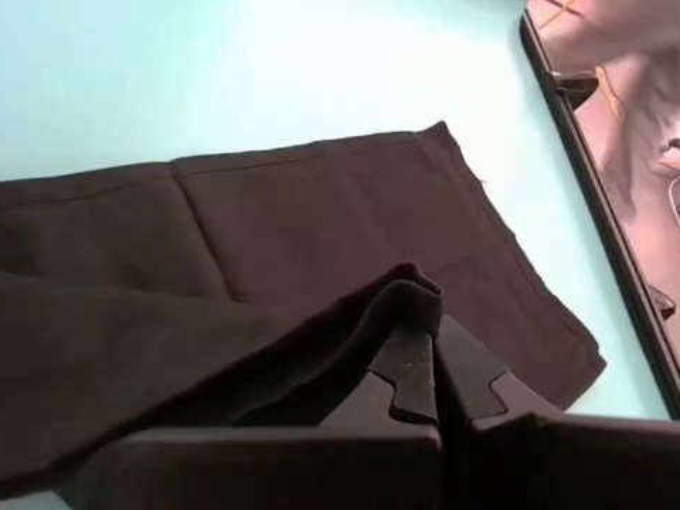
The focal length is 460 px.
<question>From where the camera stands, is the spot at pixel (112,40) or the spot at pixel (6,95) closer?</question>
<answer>The spot at pixel (6,95)</answer>
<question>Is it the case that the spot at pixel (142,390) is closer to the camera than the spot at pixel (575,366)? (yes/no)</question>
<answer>Yes</answer>
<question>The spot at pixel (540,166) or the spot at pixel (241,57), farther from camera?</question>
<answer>The spot at pixel (540,166)</answer>
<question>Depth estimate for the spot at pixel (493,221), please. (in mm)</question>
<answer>379 millimeters</answer>
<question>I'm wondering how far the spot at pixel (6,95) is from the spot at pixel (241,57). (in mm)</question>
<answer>151 millimeters</answer>
